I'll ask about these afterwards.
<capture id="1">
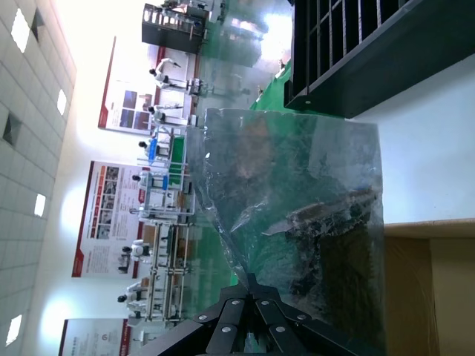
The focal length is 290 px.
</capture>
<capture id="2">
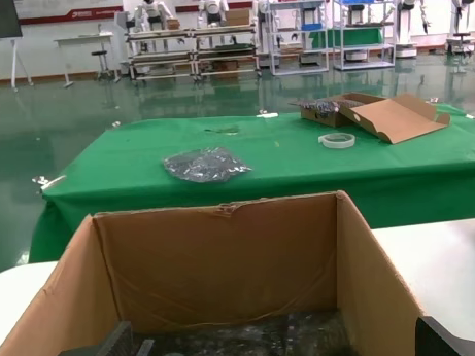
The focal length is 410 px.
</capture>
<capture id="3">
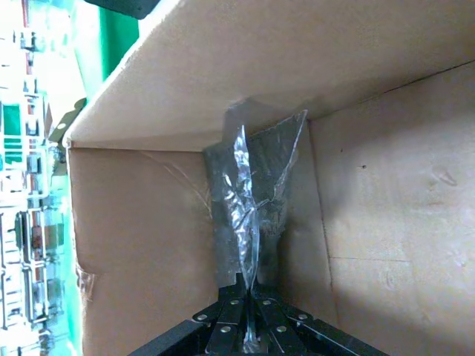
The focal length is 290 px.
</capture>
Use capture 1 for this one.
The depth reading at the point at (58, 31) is 20.0 feet.
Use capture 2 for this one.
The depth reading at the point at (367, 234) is 1.0 feet.
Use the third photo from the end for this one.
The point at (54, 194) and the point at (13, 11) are 12.6 feet apart.
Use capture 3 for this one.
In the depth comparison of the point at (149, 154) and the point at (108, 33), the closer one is the point at (149, 154).
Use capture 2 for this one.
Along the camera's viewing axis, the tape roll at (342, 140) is 3.5 feet out.
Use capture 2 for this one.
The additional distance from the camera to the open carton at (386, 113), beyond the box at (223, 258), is 2.4 feet.
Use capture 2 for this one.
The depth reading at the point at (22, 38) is 21.6 feet.
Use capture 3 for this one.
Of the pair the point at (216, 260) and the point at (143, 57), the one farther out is the point at (216, 260).
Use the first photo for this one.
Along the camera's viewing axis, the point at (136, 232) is 24.0 feet out.
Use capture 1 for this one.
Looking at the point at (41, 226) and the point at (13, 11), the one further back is the point at (41, 226).
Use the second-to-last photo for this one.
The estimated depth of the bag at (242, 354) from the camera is 1.3 feet.
